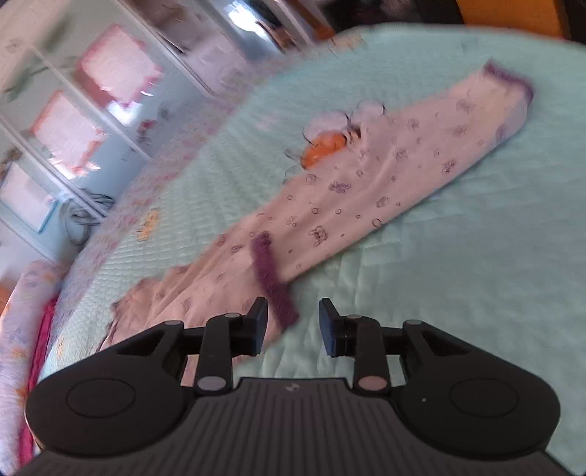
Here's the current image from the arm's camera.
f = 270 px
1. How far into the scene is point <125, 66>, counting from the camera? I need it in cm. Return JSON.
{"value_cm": 135.4}
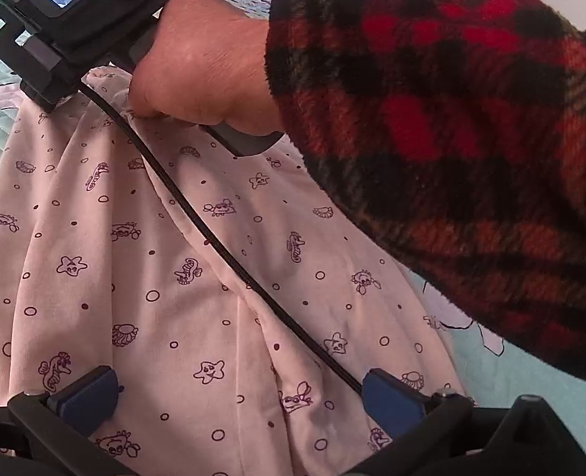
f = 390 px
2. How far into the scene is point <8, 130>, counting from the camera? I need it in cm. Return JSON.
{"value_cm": 21.3}
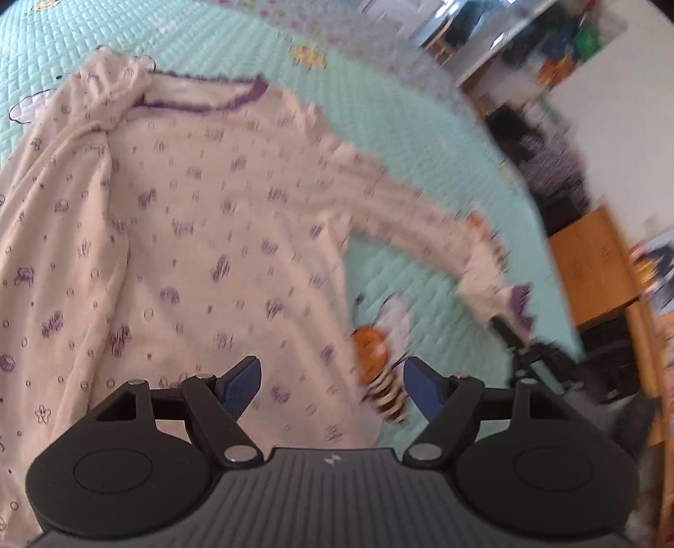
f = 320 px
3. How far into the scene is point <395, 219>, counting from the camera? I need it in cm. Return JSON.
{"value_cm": 34.8}
